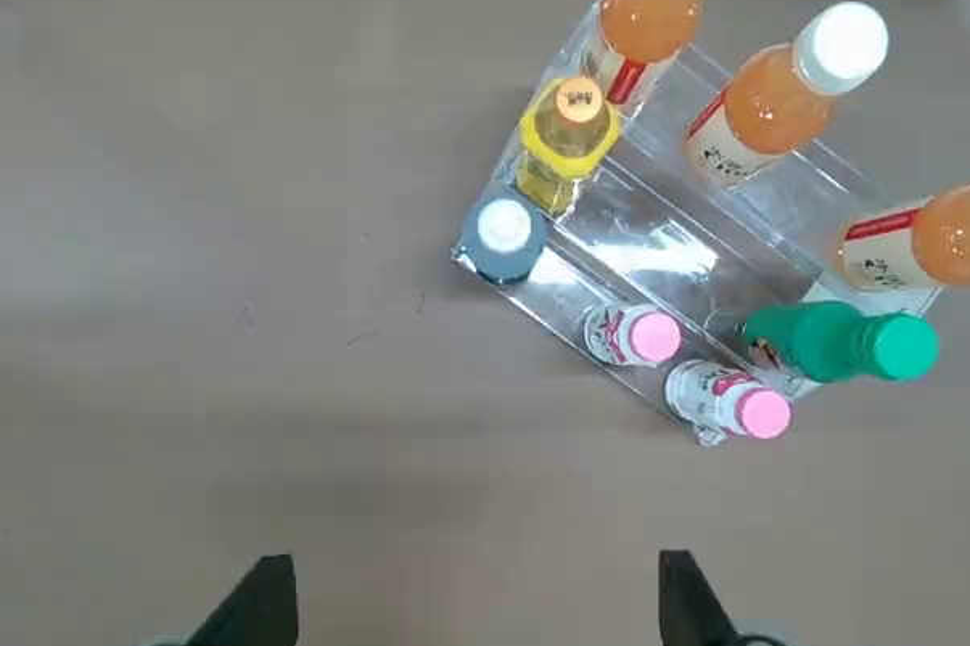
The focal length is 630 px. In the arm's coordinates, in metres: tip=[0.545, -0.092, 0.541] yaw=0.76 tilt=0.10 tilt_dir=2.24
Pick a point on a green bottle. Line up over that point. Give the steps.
Green bottle: pixel (827, 343)
Where the gripper would land: (507, 381)
Offset right in the picture ≈ 0.241 m
Offset up in the picture ≈ 0.044 m
Picture right, in the arm's axes = (cos(yaw), sin(yaw)) = (cos(0.76), sin(0.76)) = (0.725, 0.689)
Picture up, in the arm's axes = (-sin(yaw), cos(yaw)) = (-0.689, 0.725)
Move = offset right · picture right + offset up · picture up = 0.241 · (0.725, 0.689) + 0.044 · (-0.689, 0.725) = (0.144, 0.198) m
Goal = tip + move = (0.545, -0.092) + (0.144, 0.198) = (0.689, 0.106) m
Length of the move = √(0.144² + 0.198²) = 0.245 m
Lined up to begin with (within 0.02 m)? 0.245 ≥ 0.02, so no
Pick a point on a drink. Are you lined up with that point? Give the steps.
Drink: pixel (774, 106)
Where the gripper would land: (507, 381)
Offset right in the picture ≈ 0.160 m
Offset up in the picture ≈ 0.183 m
Picture right, in the arm's axes = (cos(yaw), sin(yaw)) = (cos(0.76), sin(0.76)) = (0.725, 0.689)
Picture up, in the arm's axes = (-sin(yaw), cos(yaw)) = (-0.689, 0.725)
Move = offset right · picture right + offset up · picture up = 0.160 · (0.725, 0.689) + 0.183 · (-0.689, 0.725) = (-0.010, 0.243) m
Goal = tip + move = (0.545, -0.092) + (-0.010, 0.243) = (0.535, 0.151) m
Length of the move = √((-0.010)² + 0.243²) = 0.243 m
Lined up (within 0.02 m)? 0.243 ≥ 0.02, so no
